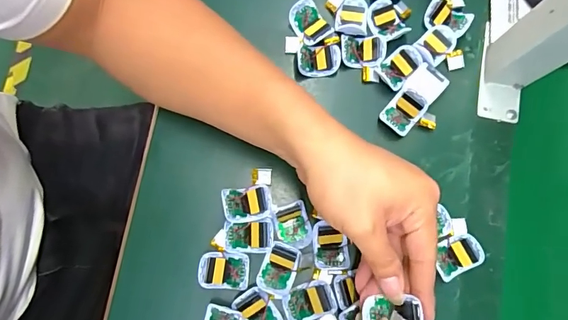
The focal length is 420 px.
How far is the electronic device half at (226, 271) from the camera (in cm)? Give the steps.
Endpoints: (197, 270), (249, 270)
Physical span ≈ 4.4 cm
Apparent span = 249 - 197 = 52 px
Depth = focal length × physical span / apparent span = 420 × 4.4 / 52 = 35.5 cm
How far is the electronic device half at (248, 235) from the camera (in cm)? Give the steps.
Endpoints: (225, 235), (273, 235)
Physical span ≈ 4.2 cm
Apparent span = 273 - 225 = 48 px
Depth = focal length × physical span / apparent span = 420 × 4.2 / 48 = 36.8 cm
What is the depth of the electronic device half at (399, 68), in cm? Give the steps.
Endpoints: (384, 82), (417, 49)
Physical span ≈ 4.4 cm
Apparent span = √((417 - 384)² + (82 - 49)²) = 47 px
Depth = focal length × physical span / apparent span = 420 × 4.4 / 47 = 39.3 cm
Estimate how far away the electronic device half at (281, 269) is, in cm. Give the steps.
Endpoints: (289, 246), (270, 293)
Physical span ≈ 4.4 cm
Apparent span = √((289 - 270)² + (293 - 246)²) = 51 px
Depth = focal length × physical span / apparent span = 420 × 4.4 / 51 = 36.2 cm
